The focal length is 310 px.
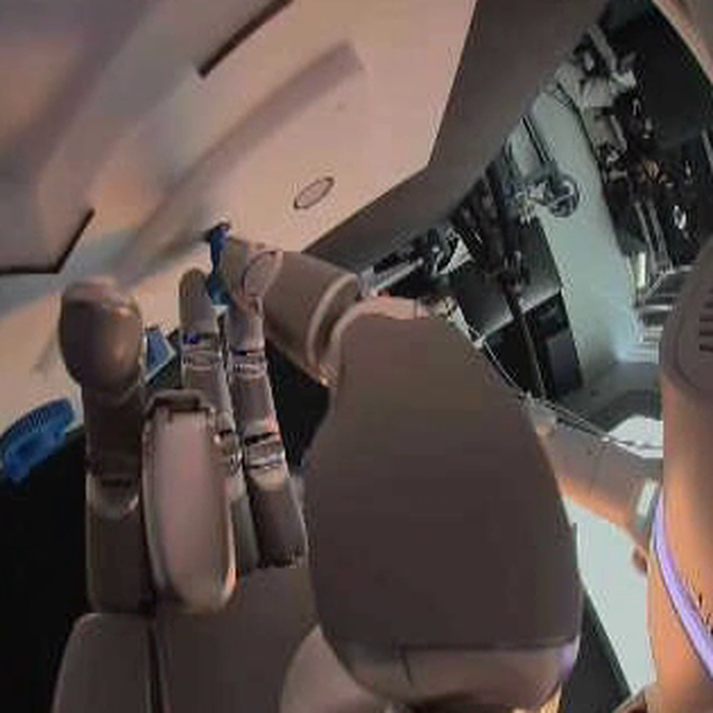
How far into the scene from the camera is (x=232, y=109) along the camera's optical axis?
0.231 ft

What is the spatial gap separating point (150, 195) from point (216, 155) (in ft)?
0.075

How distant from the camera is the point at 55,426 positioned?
138mm

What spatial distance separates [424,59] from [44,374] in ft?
0.702

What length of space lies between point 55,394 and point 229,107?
0.611 ft

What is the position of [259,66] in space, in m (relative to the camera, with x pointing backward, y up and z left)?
(-0.064, 0.061, 0.023)

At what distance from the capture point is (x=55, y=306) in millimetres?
79

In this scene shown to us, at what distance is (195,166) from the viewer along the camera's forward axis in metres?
0.079

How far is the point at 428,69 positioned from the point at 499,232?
1.822 ft

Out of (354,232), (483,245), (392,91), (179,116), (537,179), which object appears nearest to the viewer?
(179,116)

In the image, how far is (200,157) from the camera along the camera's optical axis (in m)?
0.077

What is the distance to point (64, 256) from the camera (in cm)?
4.6

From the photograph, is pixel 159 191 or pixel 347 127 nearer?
pixel 159 191

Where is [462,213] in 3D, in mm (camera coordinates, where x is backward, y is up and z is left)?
(-604, 239, -226)

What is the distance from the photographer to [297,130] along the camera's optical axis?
9.5cm

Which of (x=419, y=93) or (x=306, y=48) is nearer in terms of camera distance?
(x=306, y=48)

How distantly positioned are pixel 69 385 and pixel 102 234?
12.8 centimetres

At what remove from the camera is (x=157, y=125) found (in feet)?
0.182

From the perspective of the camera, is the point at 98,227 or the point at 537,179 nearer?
the point at 98,227

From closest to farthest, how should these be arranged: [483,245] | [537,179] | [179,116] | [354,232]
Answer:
[179,116]
[354,232]
[483,245]
[537,179]

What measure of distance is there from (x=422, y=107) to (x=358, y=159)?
1.60 inches

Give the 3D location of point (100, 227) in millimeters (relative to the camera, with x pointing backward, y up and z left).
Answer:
(-70, 34, 77)

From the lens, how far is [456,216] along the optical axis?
0.629m
